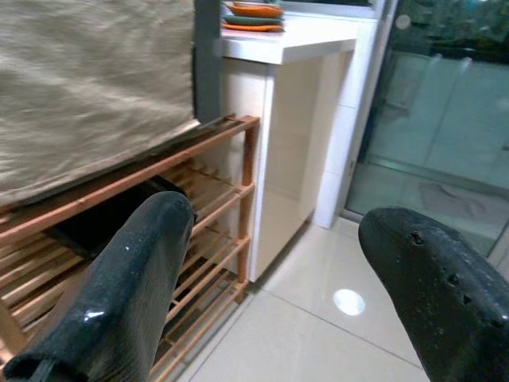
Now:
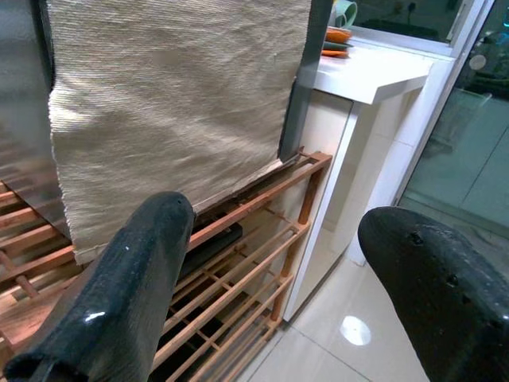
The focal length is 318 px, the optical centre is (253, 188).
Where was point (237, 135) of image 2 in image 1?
[139, 95]
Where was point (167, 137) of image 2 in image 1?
[61, 94]
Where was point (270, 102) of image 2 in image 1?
[168, 65]
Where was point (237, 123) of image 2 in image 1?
[136, 85]
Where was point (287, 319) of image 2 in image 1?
[253, 280]
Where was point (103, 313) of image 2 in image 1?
on the gripper
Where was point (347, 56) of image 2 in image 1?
[282, 30]
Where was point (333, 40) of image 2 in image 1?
[263, 15]
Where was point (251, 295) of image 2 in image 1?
[208, 258]
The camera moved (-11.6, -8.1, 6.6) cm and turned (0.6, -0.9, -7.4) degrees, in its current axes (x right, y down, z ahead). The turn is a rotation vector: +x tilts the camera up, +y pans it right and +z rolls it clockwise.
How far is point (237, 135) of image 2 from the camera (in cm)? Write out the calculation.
Match in image 1: (139, 95)
Lens distortion: small
With the camera's turn undone = (139, 95) rotated by (-0.6, 0.9, 7.4) degrees = (158, 86)
Disparity in x = 158 − 237 = -79 px
Pixels from centre = 158 − 253 = -95 px
Depth = (focal length × move right − pixels from centre × move ahead) / disparity = (318 × (-11.6) − (-95) × 6.6) / (-79) = (-3688.8 − (-627)) / (-79) = -3061.8 / (-79) = 38.8 cm
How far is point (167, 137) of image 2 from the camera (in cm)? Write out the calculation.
Match in image 1: (61, 94)
Lens distortion: small
With the camera's turn undone = (61, 94) rotated by (-0.6, 0.9, 7.4) degrees = (82, 75)
Disparity in x = 82 − 167 = -85 px
Pixels from centre = 82 − 253 = -171 px
Depth = (focal length × move right − pixels from centre × move ahead) / disparity = (318 × (-11.6) − (-171) × 6.6) / (-85) = (-3688.8 − (-1128.6)) / (-85) = -2560.2 / (-85) = 30.1 cm
